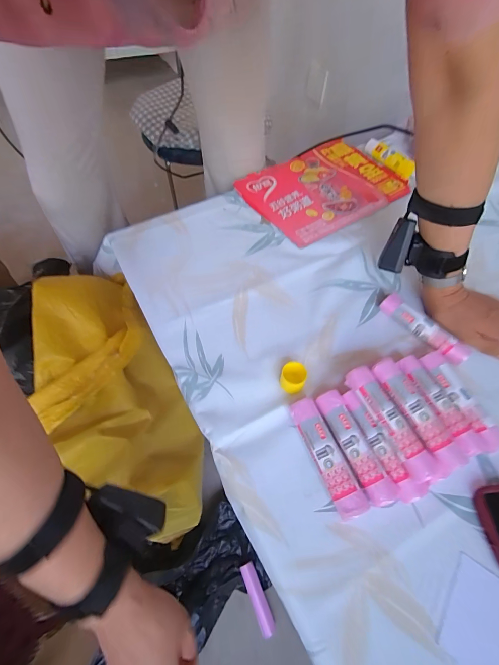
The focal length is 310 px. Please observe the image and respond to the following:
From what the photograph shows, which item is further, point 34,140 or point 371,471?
point 34,140

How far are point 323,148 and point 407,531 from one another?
663mm

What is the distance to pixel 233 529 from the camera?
689 millimetres

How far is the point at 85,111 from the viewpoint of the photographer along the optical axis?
488mm

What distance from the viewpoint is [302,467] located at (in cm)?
33.1

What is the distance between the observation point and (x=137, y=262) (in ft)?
1.603

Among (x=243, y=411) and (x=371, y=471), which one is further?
(x=243, y=411)

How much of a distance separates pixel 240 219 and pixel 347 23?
827 millimetres

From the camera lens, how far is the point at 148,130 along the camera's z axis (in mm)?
719

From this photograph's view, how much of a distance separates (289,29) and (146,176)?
0.735 metres

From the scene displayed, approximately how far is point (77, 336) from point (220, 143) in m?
0.432

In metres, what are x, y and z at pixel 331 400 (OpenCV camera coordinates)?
(0.092, 0.076, 0.349)

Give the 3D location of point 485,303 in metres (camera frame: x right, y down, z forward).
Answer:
(0.300, -0.037, 0.396)

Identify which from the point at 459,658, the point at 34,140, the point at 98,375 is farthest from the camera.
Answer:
the point at 34,140

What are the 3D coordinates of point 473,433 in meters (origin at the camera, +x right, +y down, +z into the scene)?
(0.236, 0.107, 0.328)

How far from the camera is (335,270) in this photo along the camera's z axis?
18.82 inches

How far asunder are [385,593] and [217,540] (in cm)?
48.0

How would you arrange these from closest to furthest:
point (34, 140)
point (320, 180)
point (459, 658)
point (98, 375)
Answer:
point (459, 658) < point (98, 375) < point (34, 140) < point (320, 180)

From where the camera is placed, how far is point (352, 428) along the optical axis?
13.02 inches

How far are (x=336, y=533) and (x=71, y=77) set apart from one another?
2.248 feet

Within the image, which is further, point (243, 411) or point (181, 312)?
point (181, 312)

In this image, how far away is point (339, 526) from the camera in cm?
30.2

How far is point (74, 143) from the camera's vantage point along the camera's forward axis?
0.495 meters
